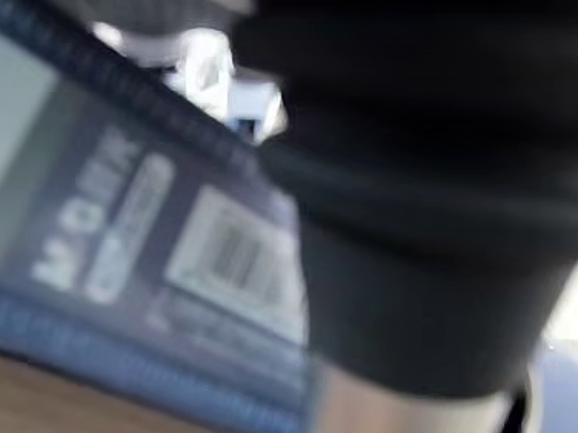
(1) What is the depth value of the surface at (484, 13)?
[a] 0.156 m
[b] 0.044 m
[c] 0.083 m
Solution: b
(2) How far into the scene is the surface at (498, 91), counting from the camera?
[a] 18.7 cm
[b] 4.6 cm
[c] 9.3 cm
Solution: b
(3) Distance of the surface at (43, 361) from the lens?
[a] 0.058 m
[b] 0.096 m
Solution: a
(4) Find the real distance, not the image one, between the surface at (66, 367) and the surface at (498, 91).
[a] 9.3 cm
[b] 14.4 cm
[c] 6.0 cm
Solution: c
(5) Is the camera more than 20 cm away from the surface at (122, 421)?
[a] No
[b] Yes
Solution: a
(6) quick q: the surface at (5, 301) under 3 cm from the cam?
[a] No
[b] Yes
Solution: a
